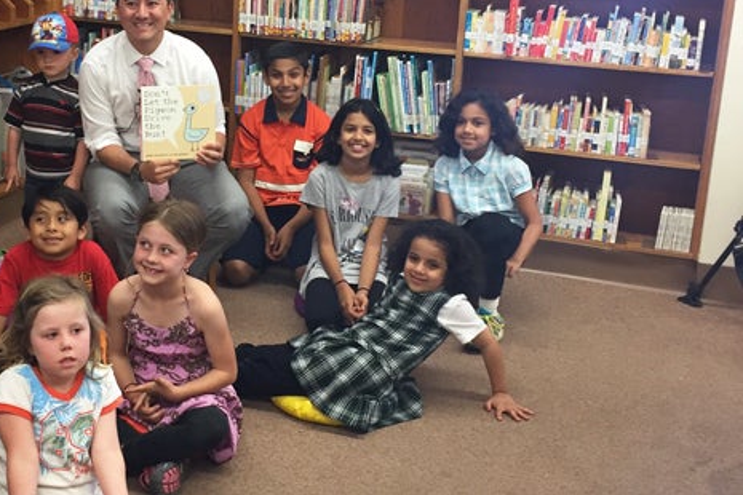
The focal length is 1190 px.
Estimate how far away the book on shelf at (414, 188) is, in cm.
487.5
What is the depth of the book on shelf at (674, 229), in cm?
465.6
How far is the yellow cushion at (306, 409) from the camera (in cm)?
337.7
